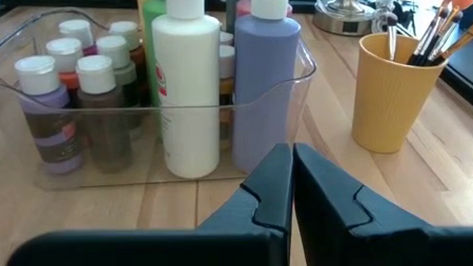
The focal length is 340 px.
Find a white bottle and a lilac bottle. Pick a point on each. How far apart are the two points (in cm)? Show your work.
White bottle: at (185, 29), depth ≈ 22.9 cm
Lilac bottle: at (266, 32), depth ≈ 24.2 cm
Offset in the image plane ≈ 5.4 cm
Depth offset = 24.2 − 22.9 = 1.3 cm
Total distance = √(offset in the image plane² + depth offset²) = √(5.4² + 1.3²) = 5.6 cm
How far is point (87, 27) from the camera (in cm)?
32.3
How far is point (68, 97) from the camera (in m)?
0.28
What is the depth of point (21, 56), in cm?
29.2
